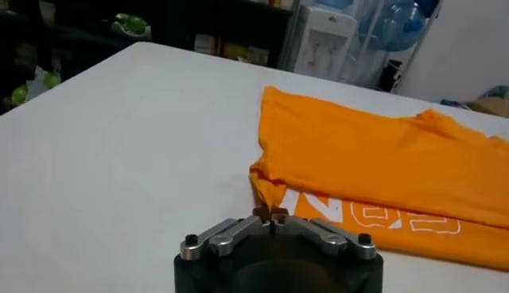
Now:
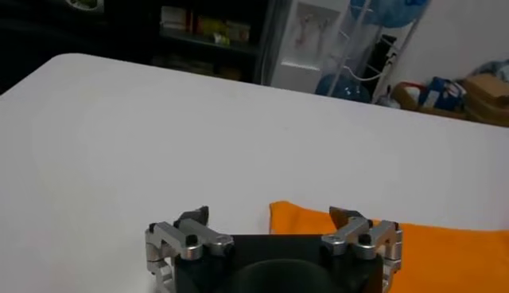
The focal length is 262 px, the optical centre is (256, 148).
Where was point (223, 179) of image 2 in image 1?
[240, 103]
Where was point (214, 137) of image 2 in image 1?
[236, 87]
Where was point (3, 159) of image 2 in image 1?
[120, 81]
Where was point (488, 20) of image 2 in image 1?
[491, 48]
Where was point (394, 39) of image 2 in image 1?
[400, 63]
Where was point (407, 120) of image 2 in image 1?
[381, 97]
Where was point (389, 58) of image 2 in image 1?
[396, 80]
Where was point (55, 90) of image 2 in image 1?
[139, 58]
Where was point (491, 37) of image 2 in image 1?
[495, 63]
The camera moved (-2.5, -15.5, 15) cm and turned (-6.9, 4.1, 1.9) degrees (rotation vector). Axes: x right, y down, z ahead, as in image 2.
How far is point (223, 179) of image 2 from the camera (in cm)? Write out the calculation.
Same point in image 1: (240, 103)
Lens distortion: small
With the camera's turn undone = (240, 103) rotated by (6.9, -4.1, -1.9) degrees = (218, 70)
Disparity in y = 70 − 179 = -109 px
Pixels from centre = 70 − 148 = -78 px
Depth = (focal length × move down − pixels from centre × move ahead) ÷ disparity = (262 × (-15.5) − (-78) × 15) ÷ (-109) = (-4061 − (-1170)) ÷ (-109) = -2891 ÷ (-109) = 26.5 cm
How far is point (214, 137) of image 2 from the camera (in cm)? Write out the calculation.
Same point in image 1: (236, 87)
Lens distortion: small
With the camera's turn undone = (236, 87) rotated by (6.9, -4.1, -1.9) degrees = (213, 53)
Disparity in y = 53 − 137 = -84 px
Pixels from centre = 53 − 148 = -95 px
Depth = (focal length × move down − pixels from centre × move ahead) ÷ disparity = (262 × (-15.5) − (-95) × 15) ÷ (-84) = (-4061 − (-1425)) ÷ (-84) = -2636 ÷ (-84) = 31.4 cm
